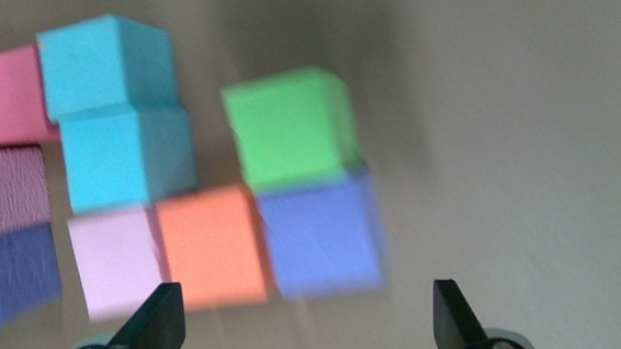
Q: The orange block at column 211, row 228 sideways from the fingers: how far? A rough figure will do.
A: left 63 millimeters
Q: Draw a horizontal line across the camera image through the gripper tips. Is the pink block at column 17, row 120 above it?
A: yes
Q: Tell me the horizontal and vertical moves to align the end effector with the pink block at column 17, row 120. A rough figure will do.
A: left 200 millimeters / up 54 millimeters
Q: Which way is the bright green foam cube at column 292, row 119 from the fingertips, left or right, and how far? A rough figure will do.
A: left 14 millimeters
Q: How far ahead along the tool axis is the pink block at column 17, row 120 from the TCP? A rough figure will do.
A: 124 millimeters
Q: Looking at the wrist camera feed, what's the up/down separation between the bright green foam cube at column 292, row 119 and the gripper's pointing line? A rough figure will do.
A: up 58 millimeters
